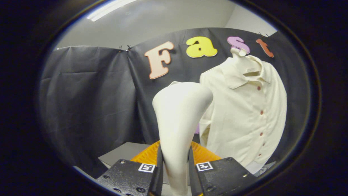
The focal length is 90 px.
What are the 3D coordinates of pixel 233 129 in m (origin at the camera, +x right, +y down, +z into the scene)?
(0.202, 0.119, 0.246)

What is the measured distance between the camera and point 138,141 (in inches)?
25.95

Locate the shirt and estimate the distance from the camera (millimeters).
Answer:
(247, 115), 234 millimeters

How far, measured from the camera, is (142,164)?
2.40 inches

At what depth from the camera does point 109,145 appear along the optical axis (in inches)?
19.02

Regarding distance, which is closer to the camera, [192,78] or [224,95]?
[224,95]

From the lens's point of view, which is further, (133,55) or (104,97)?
(133,55)

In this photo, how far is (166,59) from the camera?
669 mm

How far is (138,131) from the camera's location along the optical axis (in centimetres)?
69.0

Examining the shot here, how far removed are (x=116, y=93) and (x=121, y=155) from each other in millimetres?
525

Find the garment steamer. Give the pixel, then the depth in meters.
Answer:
[180,115], 0.110 meters

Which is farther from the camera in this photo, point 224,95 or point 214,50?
point 214,50

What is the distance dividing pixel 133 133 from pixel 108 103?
33.7 centimetres

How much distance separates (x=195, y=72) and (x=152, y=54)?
0.415 meters

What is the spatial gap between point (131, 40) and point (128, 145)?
1.200m

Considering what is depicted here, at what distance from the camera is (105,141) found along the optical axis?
1.552 ft

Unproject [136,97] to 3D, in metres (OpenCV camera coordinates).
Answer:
(-0.309, -0.006, 0.732)

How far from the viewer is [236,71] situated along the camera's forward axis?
256 millimetres

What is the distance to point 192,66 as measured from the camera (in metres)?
0.628
